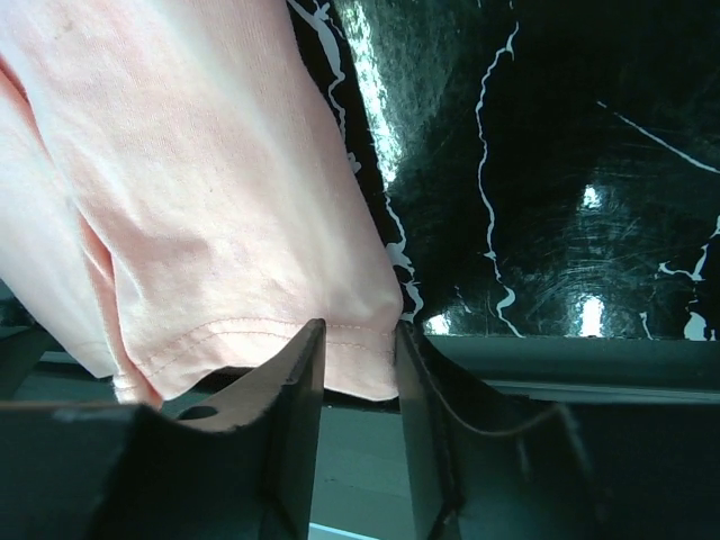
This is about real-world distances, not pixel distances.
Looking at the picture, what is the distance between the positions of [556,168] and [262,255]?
0.093 meters

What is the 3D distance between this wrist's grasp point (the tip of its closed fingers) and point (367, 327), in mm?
5

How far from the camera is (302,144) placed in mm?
113

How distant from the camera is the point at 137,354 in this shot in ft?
0.571

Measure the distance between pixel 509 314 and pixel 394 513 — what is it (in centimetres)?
15.4

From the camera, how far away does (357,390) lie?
158 millimetres

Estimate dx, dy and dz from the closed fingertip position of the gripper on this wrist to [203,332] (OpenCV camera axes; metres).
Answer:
(-0.063, 0.004, 0.027)

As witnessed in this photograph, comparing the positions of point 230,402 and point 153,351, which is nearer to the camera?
point 230,402

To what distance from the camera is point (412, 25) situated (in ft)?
0.323

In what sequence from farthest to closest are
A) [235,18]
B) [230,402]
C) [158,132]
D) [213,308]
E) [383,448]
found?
[383,448] > [213,308] > [158,132] > [235,18] > [230,402]

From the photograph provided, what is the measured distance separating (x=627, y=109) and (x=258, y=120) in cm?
8.6

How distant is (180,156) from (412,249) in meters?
0.075

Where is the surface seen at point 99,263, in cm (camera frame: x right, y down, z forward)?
(-9.9, -0.4, 16.2)

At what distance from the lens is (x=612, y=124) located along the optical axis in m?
0.096

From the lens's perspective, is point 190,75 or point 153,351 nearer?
point 190,75

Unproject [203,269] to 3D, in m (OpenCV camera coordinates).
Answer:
(-0.058, -0.002, 0.158)

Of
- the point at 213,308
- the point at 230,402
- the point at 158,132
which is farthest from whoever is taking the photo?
the point at 213,308

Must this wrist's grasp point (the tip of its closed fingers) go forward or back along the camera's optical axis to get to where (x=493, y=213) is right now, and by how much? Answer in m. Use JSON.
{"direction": "back", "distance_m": 0.031}

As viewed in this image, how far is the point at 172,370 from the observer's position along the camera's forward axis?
18.1cm

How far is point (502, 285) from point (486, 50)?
2.53 inches

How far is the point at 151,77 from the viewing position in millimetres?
119

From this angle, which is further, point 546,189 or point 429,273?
point 429,273

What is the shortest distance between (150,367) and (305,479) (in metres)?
0.111

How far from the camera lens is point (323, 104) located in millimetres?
113

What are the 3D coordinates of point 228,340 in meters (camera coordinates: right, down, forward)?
(-0.054, 0.026, 0.176)

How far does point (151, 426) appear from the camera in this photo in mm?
35

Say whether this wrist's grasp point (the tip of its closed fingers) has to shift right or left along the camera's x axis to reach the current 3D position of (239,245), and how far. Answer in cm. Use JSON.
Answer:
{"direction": "left", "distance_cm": 4.0}
